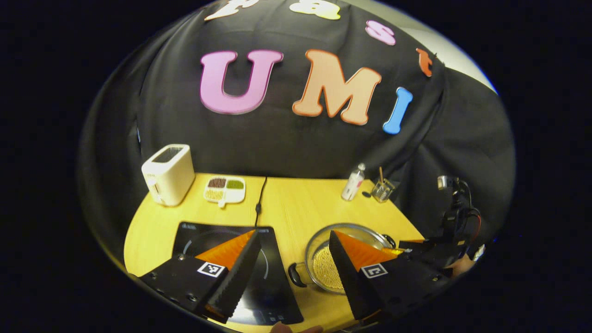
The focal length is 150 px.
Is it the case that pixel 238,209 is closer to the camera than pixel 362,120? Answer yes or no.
yes
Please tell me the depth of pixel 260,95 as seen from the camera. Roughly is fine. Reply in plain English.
Its depth is about 17 in.
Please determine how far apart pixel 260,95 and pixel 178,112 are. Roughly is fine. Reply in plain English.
Approximately 13 in.
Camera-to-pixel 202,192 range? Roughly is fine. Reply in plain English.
18 in, roughly.
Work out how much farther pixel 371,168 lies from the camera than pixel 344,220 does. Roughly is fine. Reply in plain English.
Around 9 in deeper.
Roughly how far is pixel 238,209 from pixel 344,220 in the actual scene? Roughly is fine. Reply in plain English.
15 in or so.
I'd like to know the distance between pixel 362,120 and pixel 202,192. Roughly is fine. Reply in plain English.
They're about 28 in apart.
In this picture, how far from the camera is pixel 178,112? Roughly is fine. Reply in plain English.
16 in or so.
